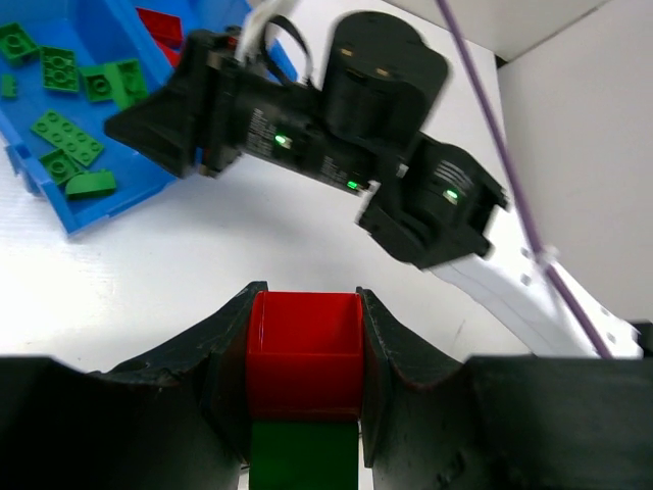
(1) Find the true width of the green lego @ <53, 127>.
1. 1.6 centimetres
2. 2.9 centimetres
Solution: 2
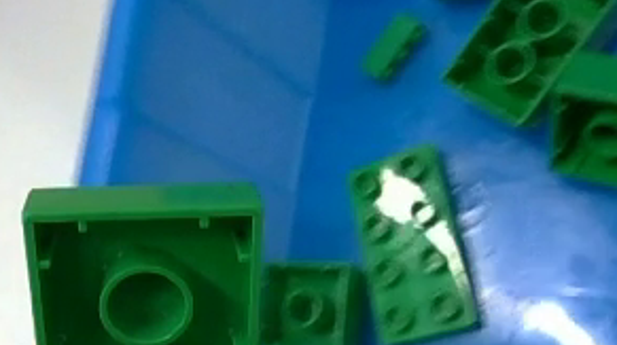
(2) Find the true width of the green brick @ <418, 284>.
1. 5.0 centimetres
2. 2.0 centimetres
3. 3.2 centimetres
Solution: 3
